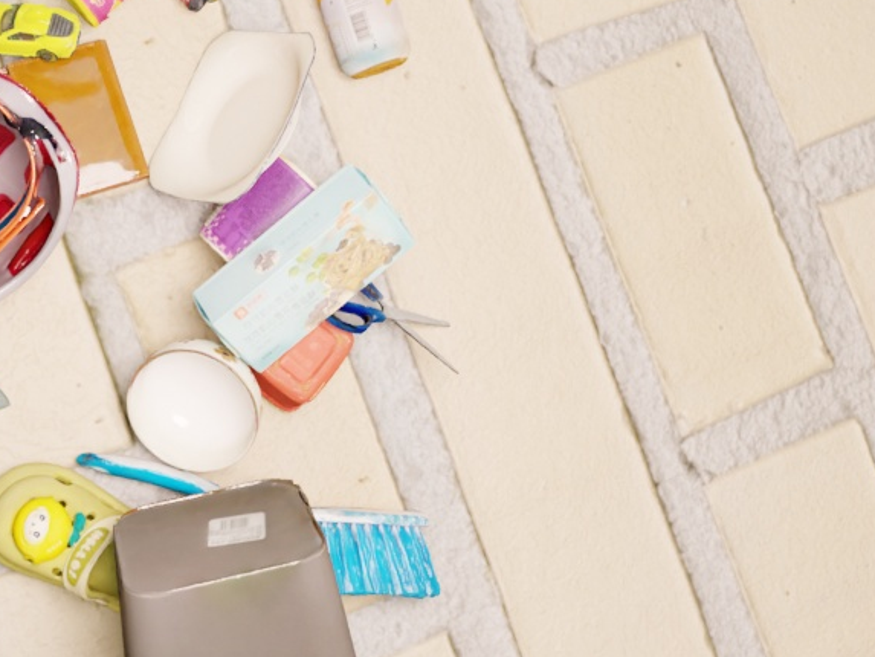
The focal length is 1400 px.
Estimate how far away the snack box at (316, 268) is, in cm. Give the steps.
Edge pixels: (218, 339), (387, 199)
Actual span ≈ 17.9 cm
Apparent span = √((387 - 218)² + (339 - 199)²) = 219 px
Depth = focal length · actual span / apparent span = 1400 · 17.9 / 219 = 114.4 cm
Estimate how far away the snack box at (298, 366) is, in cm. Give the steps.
Edge pixels: (267, 400), (353, 335)
Actual span ≈ 9.3 cm
Apparent span = √((353 - 267)² + (400 - 335)²) = 108 px
Depth = focal length · actual span / apparent span = 1400 · 9.3 / 108 = 120.6 cm
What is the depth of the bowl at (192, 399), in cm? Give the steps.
Edge pixels: (124, 403), (259, 403)
Actual span ≈ 11.3 cm
Apparent span = 259 - 124 = 135 px
Depth = focal length · actual span / apparent span = 1400 · 11.3 / 135 = 117.2 cm
